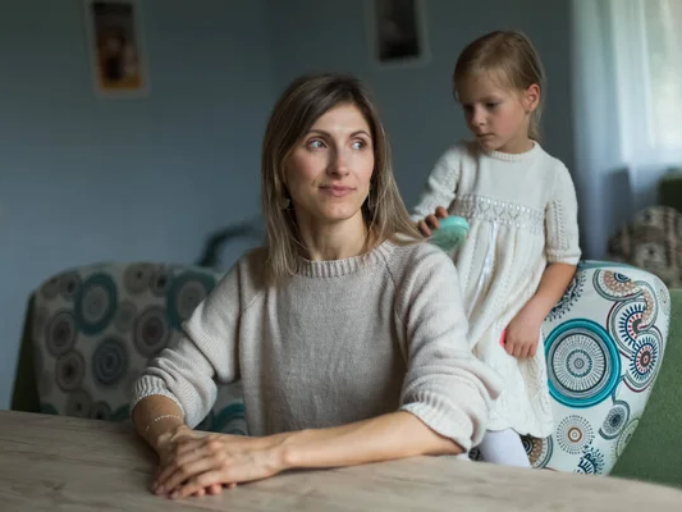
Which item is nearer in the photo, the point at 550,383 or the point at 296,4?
the point at 550,383

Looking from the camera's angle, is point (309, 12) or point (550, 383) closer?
point (550, 383)

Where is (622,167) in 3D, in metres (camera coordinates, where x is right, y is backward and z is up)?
(1.20, -4.08, 0.38)

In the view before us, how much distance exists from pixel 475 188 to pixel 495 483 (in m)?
0.88

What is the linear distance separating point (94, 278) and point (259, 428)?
1025mm

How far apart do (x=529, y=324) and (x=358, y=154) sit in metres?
0.52

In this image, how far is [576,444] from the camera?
1.76 m

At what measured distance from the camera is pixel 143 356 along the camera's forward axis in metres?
2.32

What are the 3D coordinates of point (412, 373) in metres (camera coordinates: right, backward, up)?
(0.10, -1.29, -0.16)

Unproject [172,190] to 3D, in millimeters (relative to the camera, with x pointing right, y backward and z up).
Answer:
(-827, -4683, 323)

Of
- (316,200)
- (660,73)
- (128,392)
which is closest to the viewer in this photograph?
(316,200)

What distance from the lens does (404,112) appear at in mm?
4804

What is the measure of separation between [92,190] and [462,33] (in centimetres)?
186

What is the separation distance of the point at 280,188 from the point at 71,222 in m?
2.85

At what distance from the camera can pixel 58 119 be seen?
408cm

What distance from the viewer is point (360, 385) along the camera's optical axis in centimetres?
145

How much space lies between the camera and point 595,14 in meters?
4.01

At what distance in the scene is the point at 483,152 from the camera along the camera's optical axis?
5.93 feet

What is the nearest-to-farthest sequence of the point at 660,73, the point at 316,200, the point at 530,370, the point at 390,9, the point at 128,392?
the point at 316,200 → the point at 530,370 → the point at 128,392 → the point at 660,73 → the point at 390,9

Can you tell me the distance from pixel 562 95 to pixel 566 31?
0.27 m

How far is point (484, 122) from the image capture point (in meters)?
1.71

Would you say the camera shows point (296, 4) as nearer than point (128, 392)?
No

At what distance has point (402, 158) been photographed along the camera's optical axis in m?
4.85
